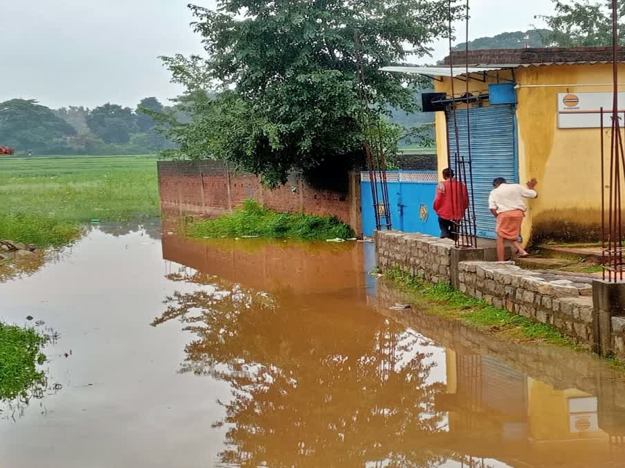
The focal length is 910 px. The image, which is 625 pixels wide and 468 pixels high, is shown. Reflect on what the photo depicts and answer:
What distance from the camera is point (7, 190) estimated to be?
48.9 m

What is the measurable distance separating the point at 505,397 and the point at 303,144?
13.5 metres

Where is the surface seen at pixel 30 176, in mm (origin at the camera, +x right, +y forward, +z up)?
(-18822, 61213, 3846)

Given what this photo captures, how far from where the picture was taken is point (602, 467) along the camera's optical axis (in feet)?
18.7

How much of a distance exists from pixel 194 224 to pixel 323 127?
28.5 ft

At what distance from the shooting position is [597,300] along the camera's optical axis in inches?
329

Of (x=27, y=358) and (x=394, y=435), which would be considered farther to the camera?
(x=27, y=358)

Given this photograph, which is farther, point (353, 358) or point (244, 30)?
point (244, 30)

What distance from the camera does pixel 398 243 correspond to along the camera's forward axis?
14.9 meters

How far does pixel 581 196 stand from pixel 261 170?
32.6ft

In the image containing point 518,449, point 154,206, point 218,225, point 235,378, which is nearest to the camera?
point 518,449

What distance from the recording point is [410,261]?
1430 cm

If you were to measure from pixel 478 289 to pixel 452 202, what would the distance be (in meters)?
2.62

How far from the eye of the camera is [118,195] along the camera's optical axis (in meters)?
44.3

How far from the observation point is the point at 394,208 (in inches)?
798

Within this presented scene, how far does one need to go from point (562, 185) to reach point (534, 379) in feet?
22.6

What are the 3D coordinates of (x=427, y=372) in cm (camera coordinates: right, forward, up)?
(112, 884, -135)

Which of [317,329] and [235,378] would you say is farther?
[317,329]

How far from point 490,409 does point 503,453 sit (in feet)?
3.91

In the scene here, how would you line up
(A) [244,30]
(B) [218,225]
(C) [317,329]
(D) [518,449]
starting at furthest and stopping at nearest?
(B) [218,225] → (A) [244,30] → (C) [317,329] → (D) [518,449]

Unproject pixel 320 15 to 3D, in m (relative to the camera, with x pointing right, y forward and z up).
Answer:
(0.18, 20.46, 4.92)

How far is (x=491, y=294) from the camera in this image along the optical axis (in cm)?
1134

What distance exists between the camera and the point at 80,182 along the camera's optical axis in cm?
5416
